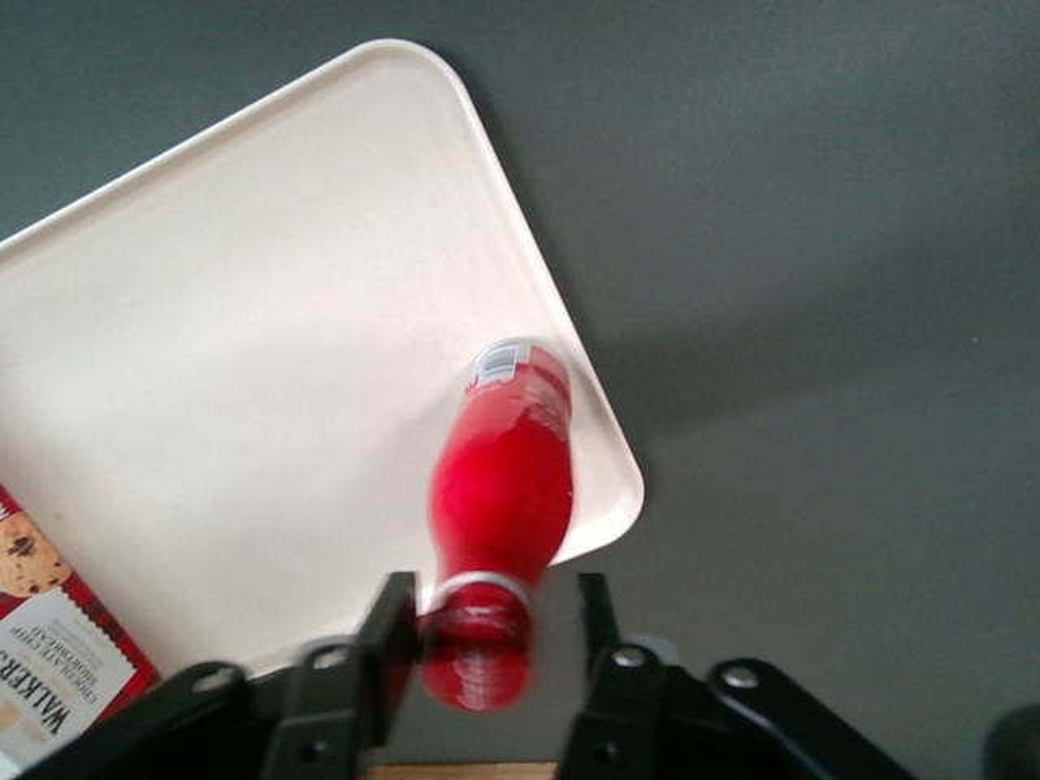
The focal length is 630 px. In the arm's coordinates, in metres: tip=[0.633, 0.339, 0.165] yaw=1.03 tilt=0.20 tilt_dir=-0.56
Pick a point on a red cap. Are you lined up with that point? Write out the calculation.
Red cap: pixel (475, 662)
Spot straight below the gripper: (488, 606)
Error right in the image ≈ -0.002 m
Error up in the image ≈ -0.005 m
Image right, in the arm's axes = (cos(yaw), sin(yaw)) = (cos(1.03), sin(1.03)) = (0.515, 0.857)
Image up, in the arm's axes = (-sin(yaw), cos(yaw)) = (-0.857, 0.515)
Move = error right · image right + error up · image up = -0.002 · (0.515, 0.857) + (-0.005) · (-0.857, 0.515) = (0.003, -0.004) m
Goal = tip + move = (0.633, 0.339) + (0.003, -0.004) = (0.636, 0.335) m
Distance to move = √(0.003² + (-0.004)²) = 0.005 m
Lined up (within 0.02 m)? 0.005 < 0.02, so yes
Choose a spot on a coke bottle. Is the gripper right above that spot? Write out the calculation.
Coke bottle: pixel (499, 486)
Spot straight below the gripper: (488, 606)
Error right in the image ≈ 0.002 m
Error up in the image ≈ 0.013 m
Image right, in the arm's axes = (cos(yaw), sin(yaw)) = (cos(1.03), sin(1.03)) = (0.515, 0.857)
Image up, in the arm's axes = (-sin(yaw), cos(yaw)) = (-0.857, 0.515)
Move = error right · image right + error up · image up = 0.002 · (0.515, 0.857) + 0.013 · (-0.857, 0.515) = (-0.010, 0.008) m
Goal = tip + move = (0.633, 0.339) + (-0.010, 0.008) = (0.623, 0.347) m
Distance to move = √((-0.010)² + 0.008²) = 0.013 m
Lined up (within 0.02 m)? 0.013 < 0.02, so yes
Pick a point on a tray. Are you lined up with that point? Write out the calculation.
Tray: pixel (244, 332)
Spot straight below the gripper: (488, 606)
Error right in the image ≈ -0.130 m
Error up in the image ≈ 0.030 m
Image right, in the arm's axes = (cos(yaw), sin(yaw)) = (cos(1.03), sin(1.03)) = (0.515, 0.857)
Image up, in the arm's axes = (-sin(yaw), cos(yaw)) = (-0.857, 0.515)
Move = error right · image right + error up · image up = -0.130 · (0.515, 0.857) + 0.030 · (-0.857, 0.515) = (-0.093, -0.096) m
Goal = tip + move = (0.633, 0.339) + (-0.093, -0.096) = (0.540, 0.243) m
Distance to move = √((-0.093)² + (-0.096)²) = 0.134 m
Lined up (within 0.02 m)? 0.134 ≥ 0.02, so no
